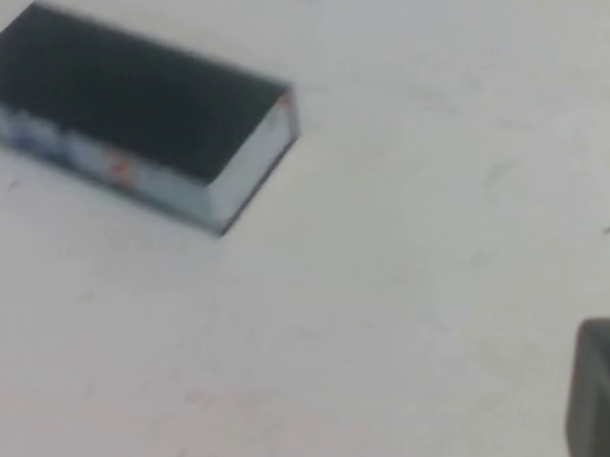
Distance, the surface at (x=100, y=218) to the surface at (x=437, y=127) in mm? I get 173 millimetres.
Distance, the surface at (x=85, y=340) to the surface at (x=572, y=229) in mm? I get 220 millimetres.
Distance, the surface at (x=452, y=333) to the surface at (x=305, y=251) in mm? I get 83 millimetres.
